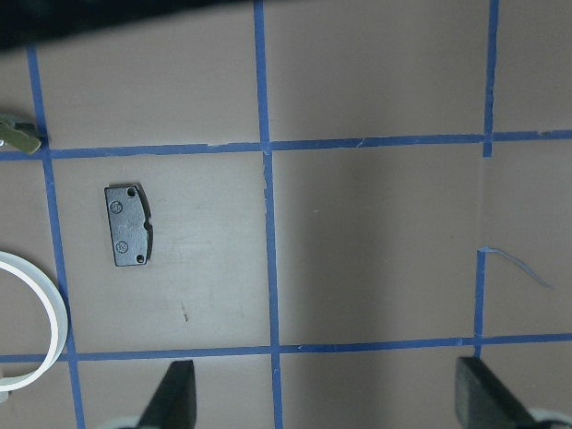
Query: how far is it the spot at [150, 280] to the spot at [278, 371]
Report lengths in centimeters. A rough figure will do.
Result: Around 19 cm, point to point.
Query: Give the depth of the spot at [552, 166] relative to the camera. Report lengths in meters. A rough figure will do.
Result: Roughly 0.47 m.
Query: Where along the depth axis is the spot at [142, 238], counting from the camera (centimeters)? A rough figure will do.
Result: 48 cm, roughly.
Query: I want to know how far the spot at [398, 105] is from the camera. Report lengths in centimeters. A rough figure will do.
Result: Approximately 46 cm.
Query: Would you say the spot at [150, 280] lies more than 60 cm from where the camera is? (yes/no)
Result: No
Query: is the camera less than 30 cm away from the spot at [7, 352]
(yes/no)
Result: No
